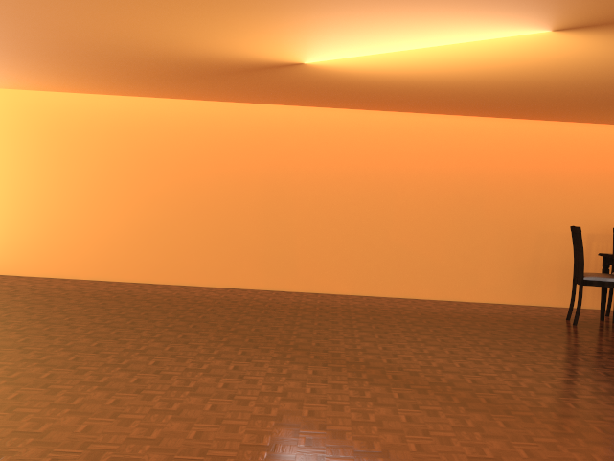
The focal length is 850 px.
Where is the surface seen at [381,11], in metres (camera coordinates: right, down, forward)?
(0.31, -0.91, 3.53)

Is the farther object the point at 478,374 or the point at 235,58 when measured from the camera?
the point at 235,58

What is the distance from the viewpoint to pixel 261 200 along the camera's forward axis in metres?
8.06

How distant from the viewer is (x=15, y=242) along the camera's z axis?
815cm

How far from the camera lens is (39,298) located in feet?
22.0

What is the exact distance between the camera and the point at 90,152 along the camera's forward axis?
8.09 m

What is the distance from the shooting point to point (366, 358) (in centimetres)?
494

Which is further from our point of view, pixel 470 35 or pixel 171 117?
pixel 171 117

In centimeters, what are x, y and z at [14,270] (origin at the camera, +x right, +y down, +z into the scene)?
(-277, 38, 816)

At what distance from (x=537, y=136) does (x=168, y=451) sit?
5.87 m

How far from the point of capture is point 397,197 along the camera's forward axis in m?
8.03

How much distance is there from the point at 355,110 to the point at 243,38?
370 centimetres

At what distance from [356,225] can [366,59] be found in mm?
3369

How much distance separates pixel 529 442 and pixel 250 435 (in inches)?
43.7

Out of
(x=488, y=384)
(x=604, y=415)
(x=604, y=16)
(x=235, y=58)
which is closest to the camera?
(x=604, y=16)

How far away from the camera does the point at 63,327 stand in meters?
5.46

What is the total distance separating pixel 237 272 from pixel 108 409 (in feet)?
15.0

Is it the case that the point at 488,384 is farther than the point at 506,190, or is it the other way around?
the point at 506,190

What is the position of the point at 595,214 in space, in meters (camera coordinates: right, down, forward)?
(2.74, -0.15, 7.98)

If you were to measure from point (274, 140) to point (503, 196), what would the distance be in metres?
2.23

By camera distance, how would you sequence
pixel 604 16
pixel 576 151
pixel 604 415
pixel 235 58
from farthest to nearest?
pixel 576 151 → pixel 235 58 → pixel 604 415 → pixel 604 16

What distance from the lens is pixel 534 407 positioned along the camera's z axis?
395 cm

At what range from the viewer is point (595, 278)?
6789mm
